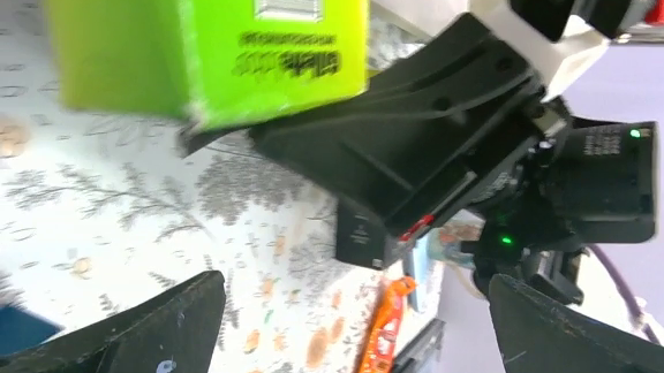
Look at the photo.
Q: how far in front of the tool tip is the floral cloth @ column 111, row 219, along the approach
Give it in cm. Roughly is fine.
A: 6 cm
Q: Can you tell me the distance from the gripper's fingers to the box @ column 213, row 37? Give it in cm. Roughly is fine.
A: 8 cm
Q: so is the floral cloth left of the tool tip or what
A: yes
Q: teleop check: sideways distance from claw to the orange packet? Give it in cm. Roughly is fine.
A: right: 2 cm
